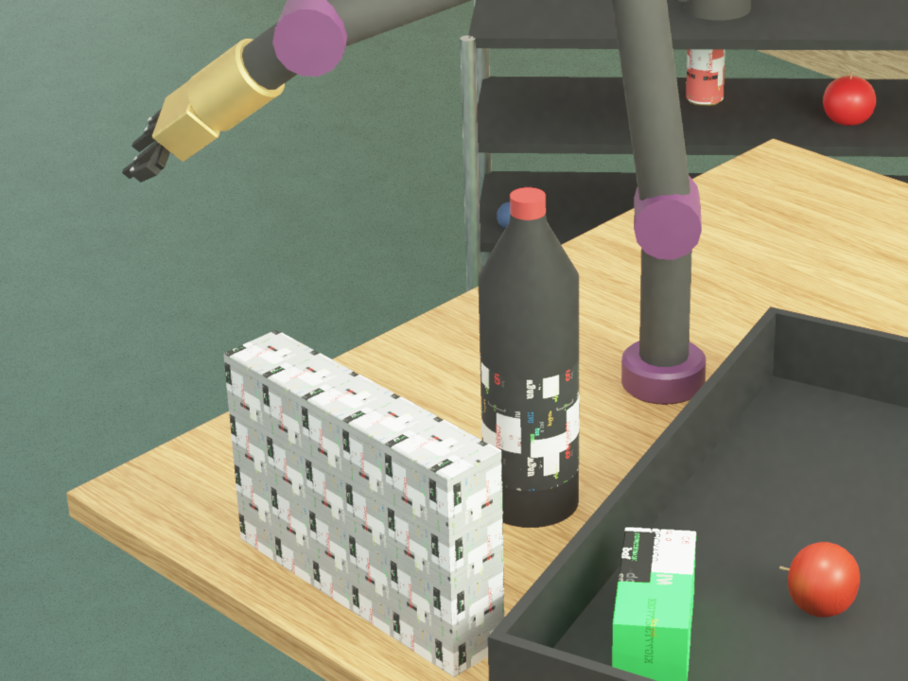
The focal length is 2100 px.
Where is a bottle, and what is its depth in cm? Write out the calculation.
Position in the image: (532, 365)
Endpoints: (480, 357), (579, 357)
Size in the image = 579 − 480 = 99 px
Real size ≈ 8.7 cm
Distance = focal length × real size / size in the image = 2100 × 8.7 / 99 = 184.5 cm
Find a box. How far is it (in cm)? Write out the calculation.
Position in the image: (654, 603)
Endpoints: (615, 601), (692, 607)
Size in the image = √((692 − 615)² + (607 − 601)²) = 77 px
Real size ≈ 6.1 cm
Distance = focal length × real size / size in the image = 2100 × 6.1 / 77 = 166.4 cm
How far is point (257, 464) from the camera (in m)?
1.824
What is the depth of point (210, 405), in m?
3.531
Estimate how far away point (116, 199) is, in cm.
424.7
